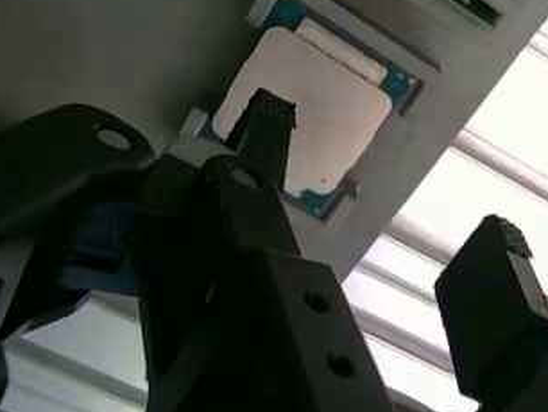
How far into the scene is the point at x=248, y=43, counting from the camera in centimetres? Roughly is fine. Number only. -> 22
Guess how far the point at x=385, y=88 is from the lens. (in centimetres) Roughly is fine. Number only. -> 21
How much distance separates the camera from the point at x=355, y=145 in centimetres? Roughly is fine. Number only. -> 21
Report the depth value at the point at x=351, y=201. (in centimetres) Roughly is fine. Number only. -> 23
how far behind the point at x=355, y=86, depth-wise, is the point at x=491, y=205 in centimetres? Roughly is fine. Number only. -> 4
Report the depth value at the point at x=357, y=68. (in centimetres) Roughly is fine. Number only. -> 20
